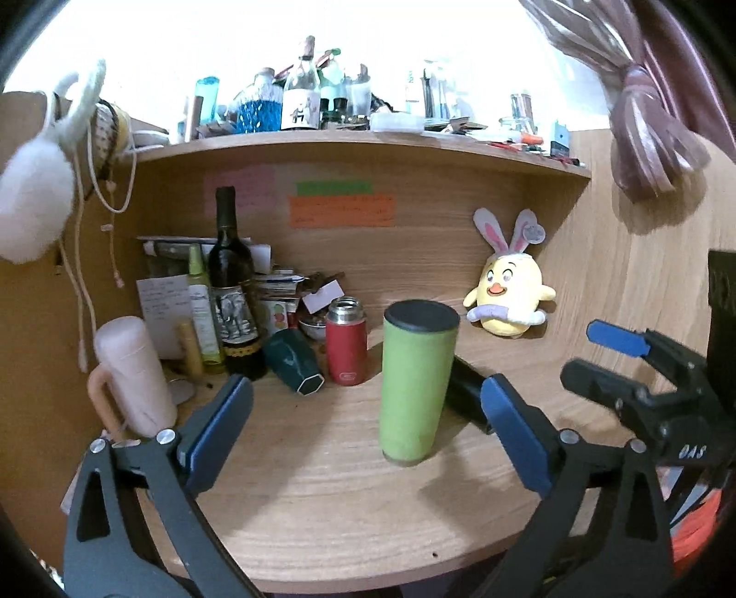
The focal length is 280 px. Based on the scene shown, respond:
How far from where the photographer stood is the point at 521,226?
1.812ft

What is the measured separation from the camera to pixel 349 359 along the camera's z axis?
400 mm

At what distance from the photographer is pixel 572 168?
0.349 metres

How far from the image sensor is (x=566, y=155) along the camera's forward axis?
15.71 inches

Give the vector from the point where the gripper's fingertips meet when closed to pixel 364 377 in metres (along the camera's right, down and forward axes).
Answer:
(-0.006, 0.090, 0.296)

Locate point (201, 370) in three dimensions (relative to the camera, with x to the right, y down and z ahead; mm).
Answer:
(-282, 124, 406)

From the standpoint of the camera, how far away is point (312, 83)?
296 mm

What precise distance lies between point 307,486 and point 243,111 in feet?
1.515

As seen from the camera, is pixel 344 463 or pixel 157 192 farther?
pixel 157 192

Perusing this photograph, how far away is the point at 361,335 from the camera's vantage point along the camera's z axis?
1.299ft

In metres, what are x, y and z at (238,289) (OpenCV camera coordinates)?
(-0.178, -0.011, 0.359)

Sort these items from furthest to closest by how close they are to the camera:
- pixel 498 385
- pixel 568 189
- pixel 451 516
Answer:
pixel 568 189
pixel 451 516
pixel 498 385

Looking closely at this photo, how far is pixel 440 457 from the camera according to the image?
0.285 m

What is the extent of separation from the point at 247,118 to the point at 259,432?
1.343 feet

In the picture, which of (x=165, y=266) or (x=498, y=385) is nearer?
(x=498, y=385)

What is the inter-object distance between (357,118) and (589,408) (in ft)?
1.830

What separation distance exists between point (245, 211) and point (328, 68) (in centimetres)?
31.6

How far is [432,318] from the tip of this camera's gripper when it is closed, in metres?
0.111

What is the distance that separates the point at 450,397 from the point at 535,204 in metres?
0.476

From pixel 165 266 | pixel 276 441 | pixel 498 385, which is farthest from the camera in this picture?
pixel 165 266

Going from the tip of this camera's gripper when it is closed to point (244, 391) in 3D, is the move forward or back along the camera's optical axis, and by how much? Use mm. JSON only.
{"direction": "back", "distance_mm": 33}

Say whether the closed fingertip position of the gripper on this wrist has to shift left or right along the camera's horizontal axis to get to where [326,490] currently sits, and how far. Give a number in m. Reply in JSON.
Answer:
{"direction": "left", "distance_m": 0.043}

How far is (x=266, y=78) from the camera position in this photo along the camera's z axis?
0.284m

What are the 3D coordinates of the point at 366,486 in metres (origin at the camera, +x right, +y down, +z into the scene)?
(-0.001, 0.200, 0.250)

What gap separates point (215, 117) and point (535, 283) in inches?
26.11

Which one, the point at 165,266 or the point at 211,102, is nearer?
the point at 211,102

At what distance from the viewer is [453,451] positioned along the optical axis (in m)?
0.292
